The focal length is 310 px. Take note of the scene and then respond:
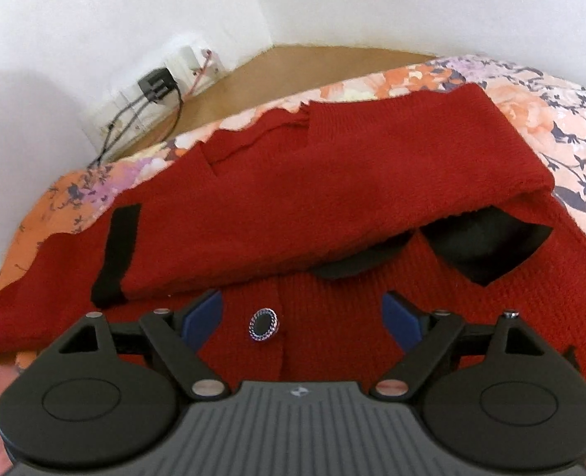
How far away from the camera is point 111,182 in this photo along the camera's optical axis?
1.195 feet

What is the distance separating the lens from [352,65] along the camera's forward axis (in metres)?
0.41

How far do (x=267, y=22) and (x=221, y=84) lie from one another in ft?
0.61

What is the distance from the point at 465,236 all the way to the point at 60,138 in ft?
1.77

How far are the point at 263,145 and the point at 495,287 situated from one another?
0.24m

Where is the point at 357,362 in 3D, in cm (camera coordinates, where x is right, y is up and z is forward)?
(3.4, -6.6, 15.3)

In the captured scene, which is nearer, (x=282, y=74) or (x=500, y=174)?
(x=500, y=174)

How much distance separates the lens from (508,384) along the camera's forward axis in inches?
1.97

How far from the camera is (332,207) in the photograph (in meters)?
0.21

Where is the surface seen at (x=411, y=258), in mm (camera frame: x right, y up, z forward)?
(72, -13, 180)

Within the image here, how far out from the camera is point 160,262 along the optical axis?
0.768 feet

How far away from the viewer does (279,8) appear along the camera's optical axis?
1.581ft

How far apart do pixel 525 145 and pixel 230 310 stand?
0.815 ft

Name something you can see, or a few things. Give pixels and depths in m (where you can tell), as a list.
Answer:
- floral orange bedsheet (572, 121)
- round dark button (263, 325): 0.178 m
- black collar (485, 245): 0.159 m
- red cardigan (344, 179): 0.224 m

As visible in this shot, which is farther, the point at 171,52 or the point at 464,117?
the point at 171,52

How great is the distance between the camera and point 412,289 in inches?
6.61

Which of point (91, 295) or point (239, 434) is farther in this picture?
point (91, 295)

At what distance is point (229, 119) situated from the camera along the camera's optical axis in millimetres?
367
